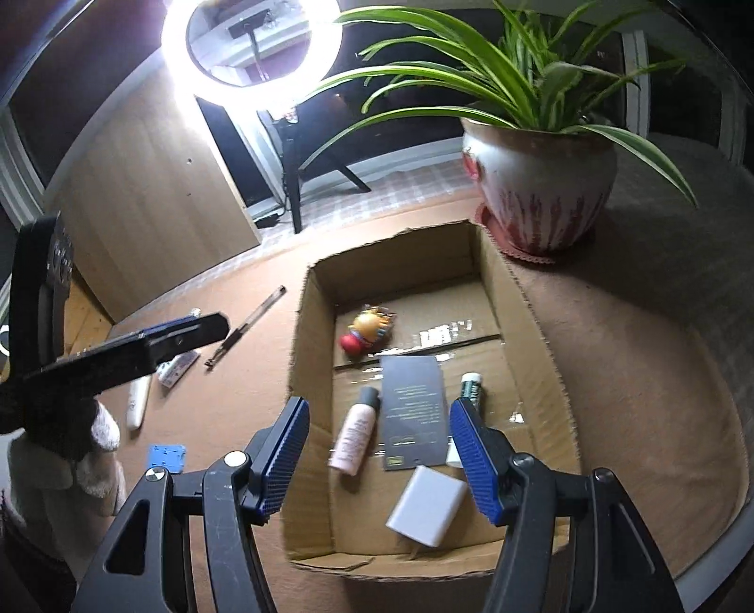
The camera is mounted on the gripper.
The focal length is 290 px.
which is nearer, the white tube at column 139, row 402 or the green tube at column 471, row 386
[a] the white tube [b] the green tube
b
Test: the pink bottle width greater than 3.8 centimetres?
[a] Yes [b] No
b
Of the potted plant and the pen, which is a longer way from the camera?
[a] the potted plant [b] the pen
b
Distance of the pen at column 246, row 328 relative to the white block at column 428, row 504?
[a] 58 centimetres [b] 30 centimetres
b
